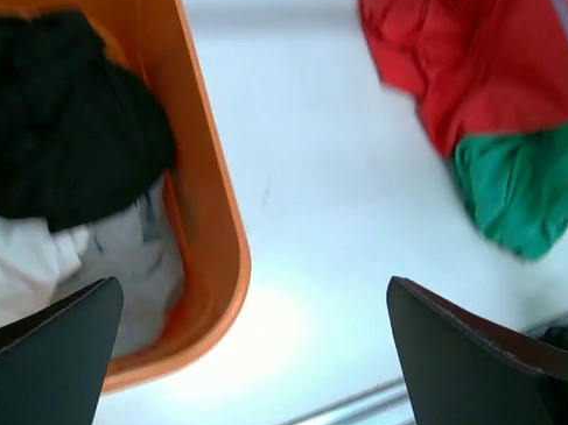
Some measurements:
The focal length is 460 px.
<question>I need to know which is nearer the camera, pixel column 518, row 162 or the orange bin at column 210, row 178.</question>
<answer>The orange bin at column 210, row 178, it seems.</answer>
